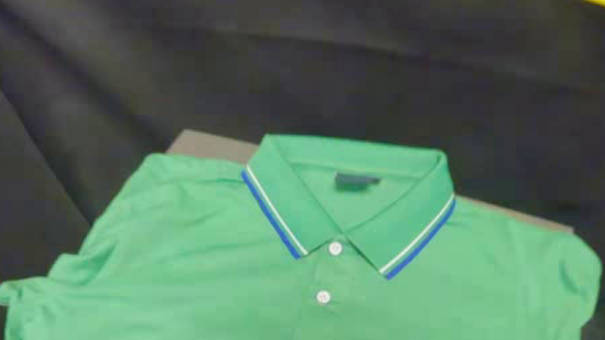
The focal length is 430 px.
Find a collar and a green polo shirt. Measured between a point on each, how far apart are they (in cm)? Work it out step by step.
Collar: at (393, 235), depth ≈ 29.0 cm
Green polo shirt: at (286, 275), depth ≈ 28.3 cm
Gap across the image ≈ 8.0 cm
Depth gap = 29.0 − 28.3 = 0.7 cm
Total distance = √(gap across the image² + depth gap²) = √(8.0² + 0.7²) = 8.0 cm
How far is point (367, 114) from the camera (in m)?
0.702
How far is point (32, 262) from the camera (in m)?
0.981
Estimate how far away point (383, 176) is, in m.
0.323
